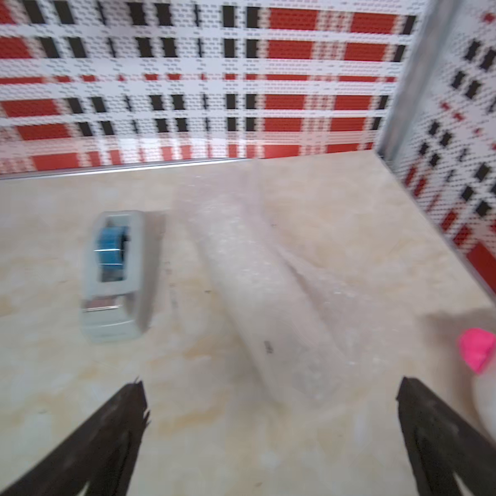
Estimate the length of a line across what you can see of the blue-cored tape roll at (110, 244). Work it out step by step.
Real size ≈ 3.9 cm
Edge pixels: (108, 267), (112, 226)
Size in pixels = √((112 − 108)² + (267 − 226)²) = 41 px
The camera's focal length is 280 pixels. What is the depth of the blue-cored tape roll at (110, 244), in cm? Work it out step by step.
Depth = focal length × real size / size in pixels = 280 × 3.9 / 41 = 26.6 cm
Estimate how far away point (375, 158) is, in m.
0.50
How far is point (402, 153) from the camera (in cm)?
50.5
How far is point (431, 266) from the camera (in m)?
0.35
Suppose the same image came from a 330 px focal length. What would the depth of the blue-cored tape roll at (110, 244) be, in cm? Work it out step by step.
Depth = focal length × real size / size in pixels = 330 × 3.9 / 41 = 31.4 cm
